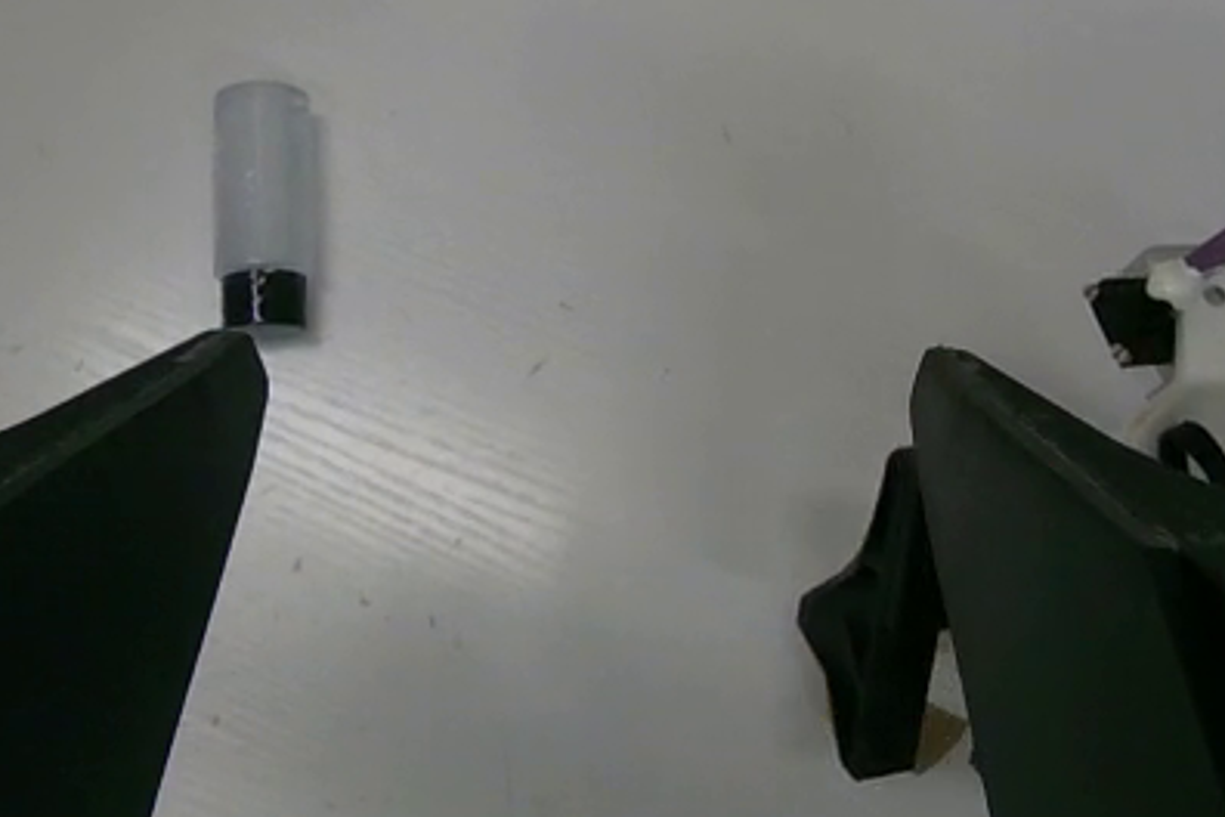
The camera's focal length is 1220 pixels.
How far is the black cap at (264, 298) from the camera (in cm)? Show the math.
Physical span ≈ 2.8 cm
Opposite edges: (224, 298), (304, 298)
Span in the image = 304 − 224 = 80 px
Depth = focal length × physical span ÷ span in the image = 1220 × 2.8 ÷ 80 = 42.7 cm
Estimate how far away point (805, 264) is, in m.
0.483
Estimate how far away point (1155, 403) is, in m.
0.309
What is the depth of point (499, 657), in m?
0.429
